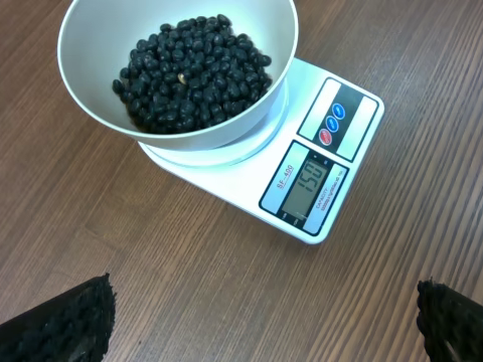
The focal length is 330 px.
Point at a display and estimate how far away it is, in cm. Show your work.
Position in the image: (314, 172)
Edge pixels: (292, 215), (318, 164)
Span in the image = sqrt((318 - 292)^2 + (215 - 164)^2) = 57 px
True span ≈ 5.0 cm
Distance = focal length * true span / span in the image = 330 * 5.0 / 57 = 28.9 cm
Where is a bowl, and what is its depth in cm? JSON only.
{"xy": [106, 24], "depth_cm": 25.8}
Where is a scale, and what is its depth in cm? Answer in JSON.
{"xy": [280, 172], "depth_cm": 27.9}
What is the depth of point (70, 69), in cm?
22.4
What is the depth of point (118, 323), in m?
0.27
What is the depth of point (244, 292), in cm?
27.2
